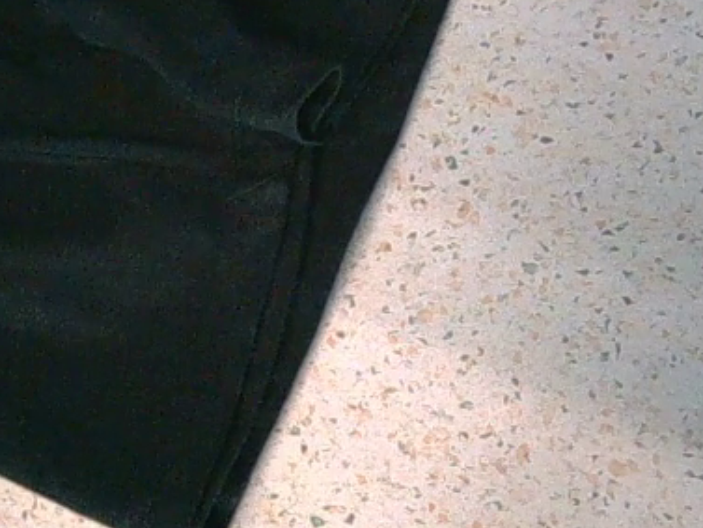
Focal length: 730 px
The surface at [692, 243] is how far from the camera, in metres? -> around 0.202 metres
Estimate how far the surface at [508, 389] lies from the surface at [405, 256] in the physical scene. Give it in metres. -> around 0.049 metres
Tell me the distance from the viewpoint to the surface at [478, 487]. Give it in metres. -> around 0.198 metres
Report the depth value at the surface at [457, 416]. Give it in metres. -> around 0.204 metres
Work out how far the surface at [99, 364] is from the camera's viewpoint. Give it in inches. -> around 8.9 inches
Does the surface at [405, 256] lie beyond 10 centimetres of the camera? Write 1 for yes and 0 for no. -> 1
